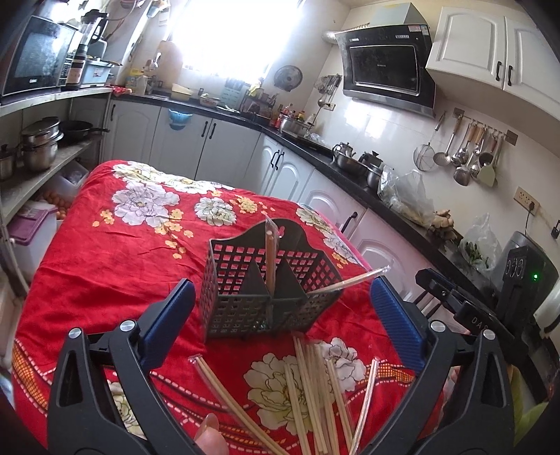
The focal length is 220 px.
The red cloth at x=105, y=266 or the spot at x=122, y=232, which one's closer?
=> The red cloth at x=105, y=266
From where the camera stands, is the spot at x=375, y=244 or the basket at x=263, y=292 closer?
=> The basket at x=263, y=292
How far does the camera sit from the spot at x=197, y=260 (mm)? No need to be exact.
=> Roughly 361 mm
distance camera the spot at x=254, y=265
(Unit: mm) No need to be exact.
=> Roughly 274 mm
Give the 3D distance separating the basket at x=263, y=292 and the red cloth at x=105, y=266. (Unit: mm) No need to be exact.
=> Roughly 252 mm
How far does the spot at x=356, y=353 lie from the point of view of this shot (mm)? No need to be exact.
=> Roughly 313 mm
How far away from the viewer does the spot at x=237, y=135 sit (mm)? No need to be exact.
=> Roughly 1581 mm
how far away is the spot at x=356, y=353 from the spot at x=254, y=265
(Unit: mm) No need to be exact.
=> Roughly 247 mm
